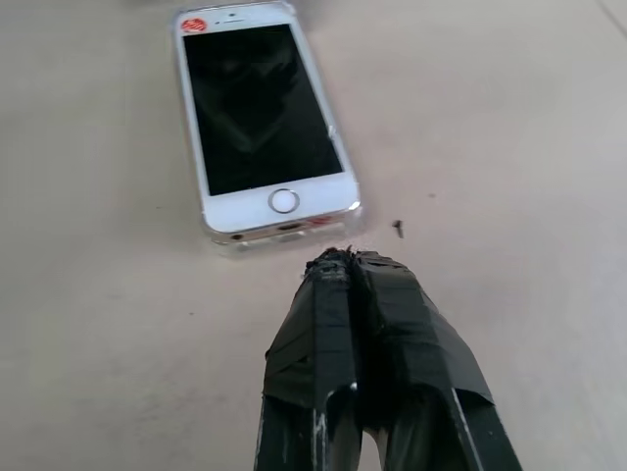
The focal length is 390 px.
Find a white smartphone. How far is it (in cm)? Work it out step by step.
Pixel: (275, 172)
Edges: (189, 130), (328, 107)
Span in the image = sqrt((328 - 189)^2 + (130 - 107)^2) = 141 px
Actual span: about 6.1 cm
Depth = focal length * actual span / span in the image = 390 * 6.1 / 141 = 16.9 cm
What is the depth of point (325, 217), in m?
0.151
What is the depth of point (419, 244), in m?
0.156
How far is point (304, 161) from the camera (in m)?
0.158
